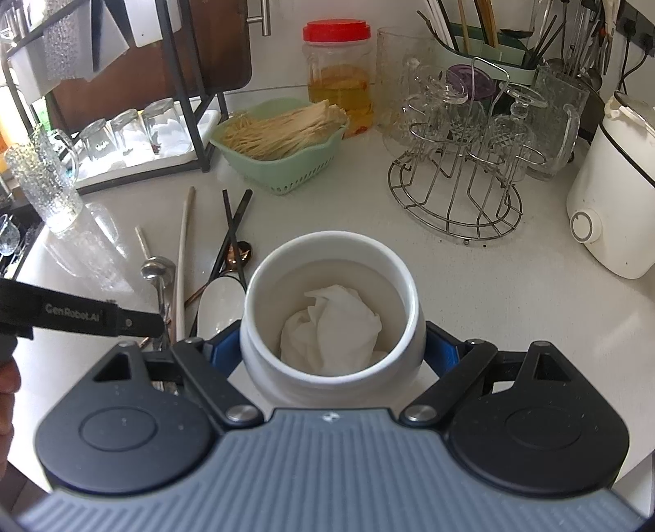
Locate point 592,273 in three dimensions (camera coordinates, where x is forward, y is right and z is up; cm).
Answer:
(26.1, 30.9, -2.6)

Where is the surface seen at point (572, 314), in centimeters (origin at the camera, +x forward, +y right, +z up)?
(23.3, 24.5, -6.4)

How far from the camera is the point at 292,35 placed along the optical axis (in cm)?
38.2

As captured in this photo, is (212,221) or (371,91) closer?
(212,221)

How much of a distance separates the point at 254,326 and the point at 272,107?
0.36 meters

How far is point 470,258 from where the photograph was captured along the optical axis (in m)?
0.28

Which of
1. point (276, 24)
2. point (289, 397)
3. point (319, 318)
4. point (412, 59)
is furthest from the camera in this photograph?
point (276, 24)

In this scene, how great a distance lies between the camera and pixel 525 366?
0.07 meters

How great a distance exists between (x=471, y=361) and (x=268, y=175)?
0.894ft

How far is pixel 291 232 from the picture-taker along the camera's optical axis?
308 millimetres

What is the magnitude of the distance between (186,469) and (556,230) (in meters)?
0.41

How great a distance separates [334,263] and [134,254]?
281mm

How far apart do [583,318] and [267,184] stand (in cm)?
37.5

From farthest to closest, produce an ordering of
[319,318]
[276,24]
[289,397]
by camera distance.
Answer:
[276,24] > [319,318] > [289,397]

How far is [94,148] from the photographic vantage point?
15.16 inches

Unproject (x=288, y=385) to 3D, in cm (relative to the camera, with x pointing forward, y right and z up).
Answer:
(9.0, -1.4, -4.3)

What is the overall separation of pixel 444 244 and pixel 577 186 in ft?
0.70

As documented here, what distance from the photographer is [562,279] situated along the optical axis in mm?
260

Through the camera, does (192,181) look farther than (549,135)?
Yes

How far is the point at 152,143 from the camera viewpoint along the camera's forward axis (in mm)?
386

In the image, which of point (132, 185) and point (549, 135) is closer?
point (549, 135)

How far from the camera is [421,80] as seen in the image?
0.27 meters

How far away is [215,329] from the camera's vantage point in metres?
0.23
